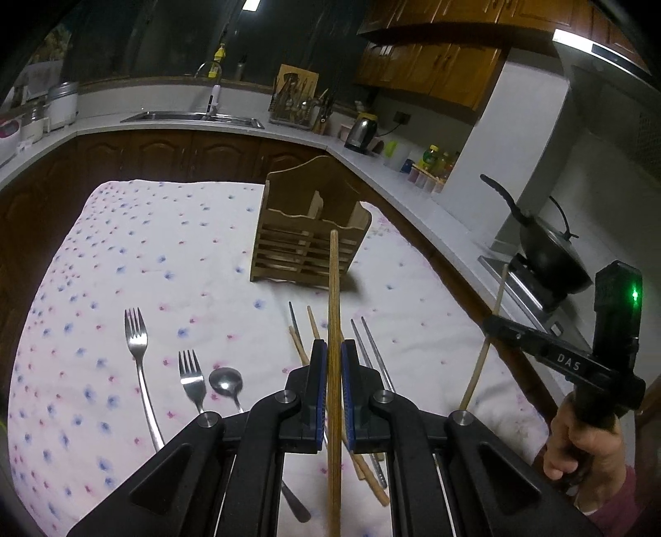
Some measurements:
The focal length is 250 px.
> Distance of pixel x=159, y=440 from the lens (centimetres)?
16.0
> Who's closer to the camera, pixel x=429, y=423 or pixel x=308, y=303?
pixel x=429, y=423
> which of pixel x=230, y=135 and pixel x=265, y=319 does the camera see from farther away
pixel x=230, y=135
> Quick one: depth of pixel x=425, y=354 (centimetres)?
37.1
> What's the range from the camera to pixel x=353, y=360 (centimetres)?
10.2
